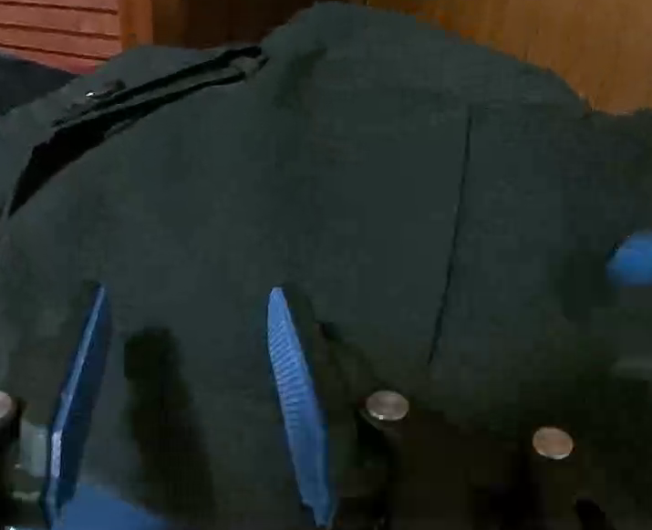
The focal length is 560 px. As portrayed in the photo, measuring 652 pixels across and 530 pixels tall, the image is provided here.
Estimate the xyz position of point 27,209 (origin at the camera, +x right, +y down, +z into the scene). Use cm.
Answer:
(-9.6, -1.6, 16.3)

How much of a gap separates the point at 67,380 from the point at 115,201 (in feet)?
0.319

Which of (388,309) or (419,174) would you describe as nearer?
(388,309)

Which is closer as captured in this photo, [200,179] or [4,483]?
[4,483]

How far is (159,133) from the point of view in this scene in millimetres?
186

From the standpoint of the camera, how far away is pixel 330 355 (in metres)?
0.098

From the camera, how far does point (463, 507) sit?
0.070m

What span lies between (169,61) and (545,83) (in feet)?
0.579

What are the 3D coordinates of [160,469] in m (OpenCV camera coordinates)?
(-0.039, 0.053, 0.132)

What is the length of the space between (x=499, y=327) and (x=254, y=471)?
0.261 feet

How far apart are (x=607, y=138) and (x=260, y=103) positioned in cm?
16.2

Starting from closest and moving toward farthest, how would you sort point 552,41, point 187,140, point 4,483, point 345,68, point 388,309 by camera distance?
point 4,483 < point 388,309 < point 187,140 < point 345,68 < point 552,41

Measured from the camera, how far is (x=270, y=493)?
12.8 cm

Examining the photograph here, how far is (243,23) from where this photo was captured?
541mm

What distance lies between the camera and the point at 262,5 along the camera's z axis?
58.1 cm

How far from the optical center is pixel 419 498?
7.1 centimetres

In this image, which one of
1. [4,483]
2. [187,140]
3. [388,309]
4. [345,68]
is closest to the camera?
[4,483]

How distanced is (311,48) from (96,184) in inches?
4.58

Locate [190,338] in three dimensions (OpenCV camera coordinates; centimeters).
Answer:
(-3.5, 2.0, 14.6)

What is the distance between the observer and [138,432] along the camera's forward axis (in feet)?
0.441

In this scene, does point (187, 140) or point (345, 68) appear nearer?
point (187, 140)

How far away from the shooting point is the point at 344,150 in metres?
0.191

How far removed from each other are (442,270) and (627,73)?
0.919 m
